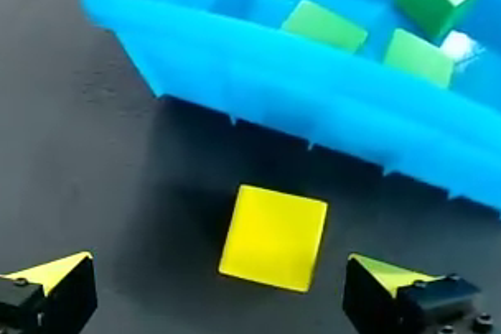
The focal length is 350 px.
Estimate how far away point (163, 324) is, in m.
0.127
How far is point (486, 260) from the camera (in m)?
0.117
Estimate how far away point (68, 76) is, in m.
0.173
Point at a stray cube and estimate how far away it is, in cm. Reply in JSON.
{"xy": [310, 20], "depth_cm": 12.6}
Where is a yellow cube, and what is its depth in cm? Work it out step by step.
Pixel: (277, 226)
Edge pixels: (263, 282), (283, 193)
Size in the image = √((283 − 263)² + (282 − 193)²) = 91 px
True size ≈ 3.0 cm
Depth = focal length × true size ÷ size in the image = 350 × 3.0 ÷ 91 = 11.5 cm
